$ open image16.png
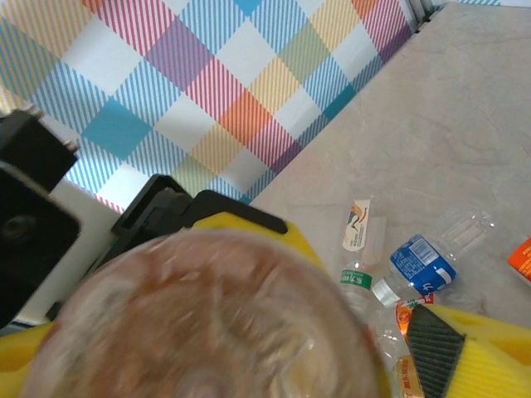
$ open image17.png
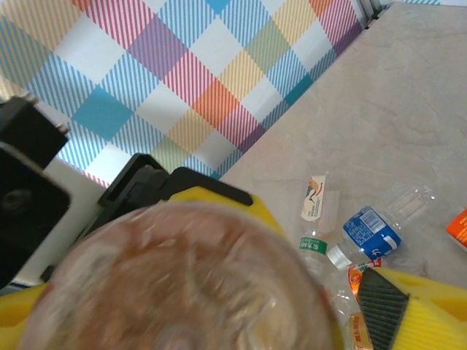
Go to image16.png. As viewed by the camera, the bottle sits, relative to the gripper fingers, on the right.
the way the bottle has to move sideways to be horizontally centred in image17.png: left.
